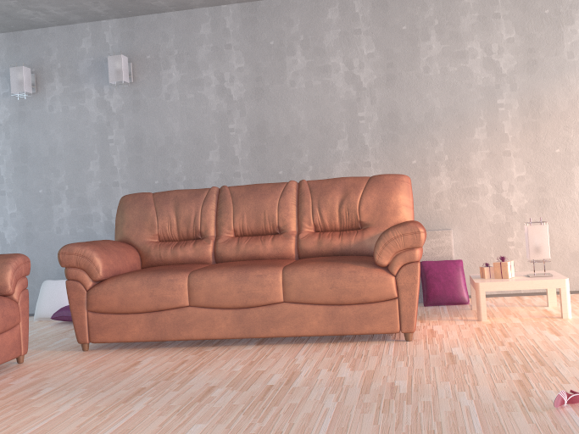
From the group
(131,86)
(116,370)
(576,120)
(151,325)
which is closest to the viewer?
(116,370)

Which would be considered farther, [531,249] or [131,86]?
[131,86]

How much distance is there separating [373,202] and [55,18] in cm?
314

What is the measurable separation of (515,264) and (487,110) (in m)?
1.19

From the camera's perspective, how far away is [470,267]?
229 inches

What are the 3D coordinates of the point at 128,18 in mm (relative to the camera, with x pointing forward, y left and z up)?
(6217, 1353, 1670)

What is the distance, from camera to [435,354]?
12.5ft

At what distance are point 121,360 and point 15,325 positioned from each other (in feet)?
2.05

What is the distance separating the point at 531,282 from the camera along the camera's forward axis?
183 inches

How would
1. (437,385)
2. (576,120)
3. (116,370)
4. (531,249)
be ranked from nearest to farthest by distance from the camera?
(437,385)
(116,370)
(531,249)
(576,120)

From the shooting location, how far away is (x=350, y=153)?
5943 mm

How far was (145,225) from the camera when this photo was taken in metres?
5.14

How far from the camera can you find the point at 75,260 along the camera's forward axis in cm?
447

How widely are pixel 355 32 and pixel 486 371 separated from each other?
333 cm

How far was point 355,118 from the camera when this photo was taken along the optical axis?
5.93 meters

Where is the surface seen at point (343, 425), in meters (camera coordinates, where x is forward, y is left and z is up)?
(2.70, -0.19, -0.74)

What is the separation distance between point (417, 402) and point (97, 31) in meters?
4.55

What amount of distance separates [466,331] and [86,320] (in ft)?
7.35

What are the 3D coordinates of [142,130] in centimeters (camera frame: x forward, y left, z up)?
(622, 123, 73)

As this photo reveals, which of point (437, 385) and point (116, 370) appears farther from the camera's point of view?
point (116, 370)

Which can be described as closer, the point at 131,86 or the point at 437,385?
the point at 437,385

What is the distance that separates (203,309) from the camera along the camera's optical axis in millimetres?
4368

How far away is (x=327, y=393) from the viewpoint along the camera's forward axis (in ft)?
10.3
